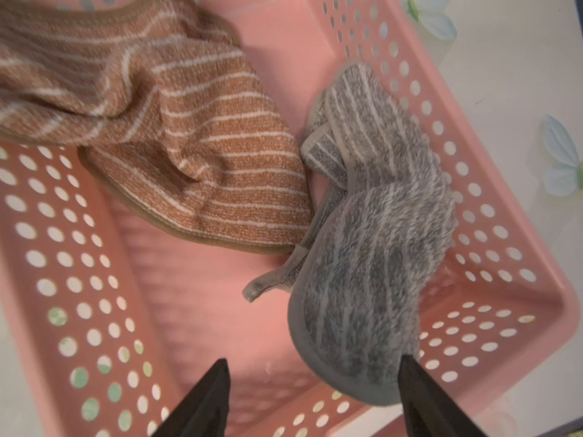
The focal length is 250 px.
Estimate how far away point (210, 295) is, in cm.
19.3
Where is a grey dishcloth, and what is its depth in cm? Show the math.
Location: (371, 242)
Edge pixels: (313, 372), (409, 113)
Apparent size = sqrt((409 - 313)**2 + (372 - 113)**2) = 276 px
Physical size ~ 16.5 cm
Distance from the camera = focal length * physical size / apparent size = 250 * 16.5 / 276 = 14.9 cm
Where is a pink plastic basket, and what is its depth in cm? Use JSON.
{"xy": [68, 264], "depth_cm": 14.1}
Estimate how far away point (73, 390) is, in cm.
11.5
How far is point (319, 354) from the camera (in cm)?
11.1
